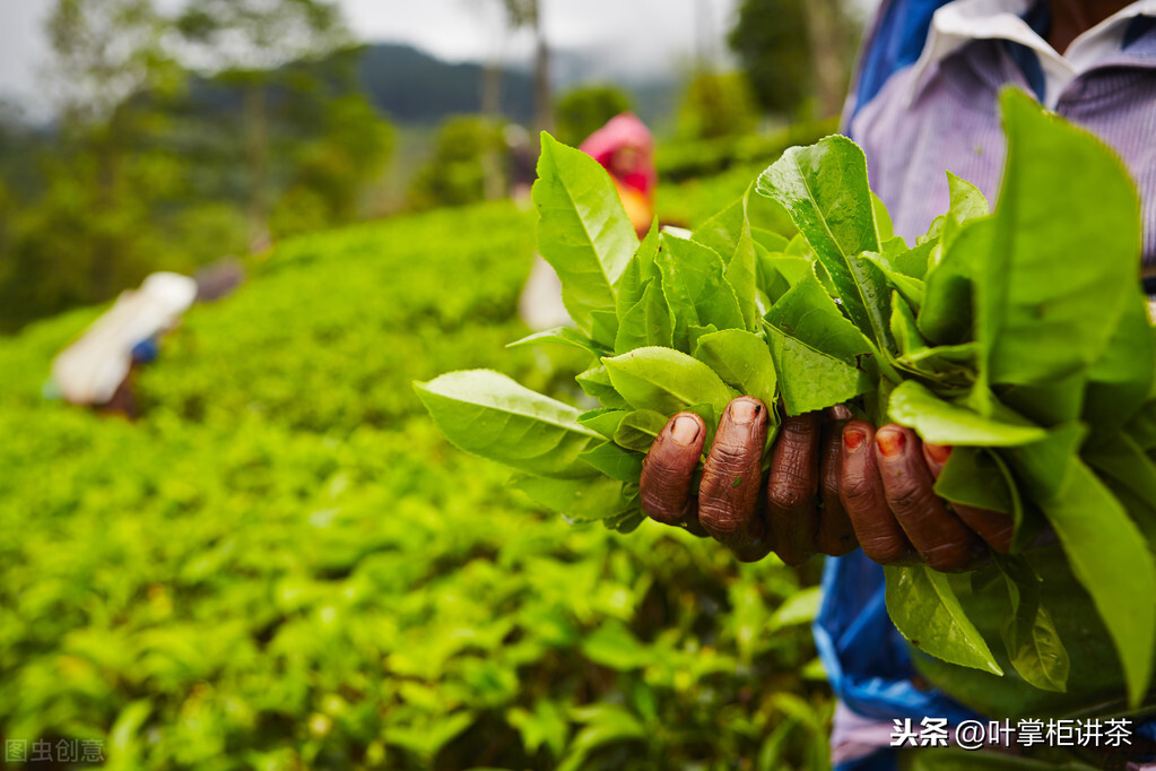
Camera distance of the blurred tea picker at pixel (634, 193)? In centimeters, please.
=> 294.1 cm from the camera.
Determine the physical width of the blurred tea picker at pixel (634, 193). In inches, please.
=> It's about 15.7 in across.
